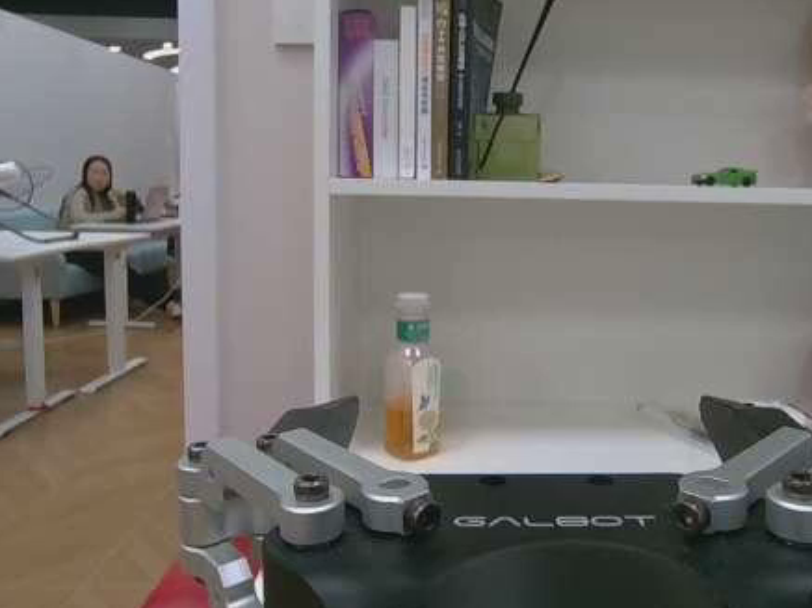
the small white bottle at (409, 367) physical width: 6.8 cm.
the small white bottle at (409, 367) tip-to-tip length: 20.3 cm.
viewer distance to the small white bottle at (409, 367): 88.7 cm.
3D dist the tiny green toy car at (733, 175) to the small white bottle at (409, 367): 47.0 cm.
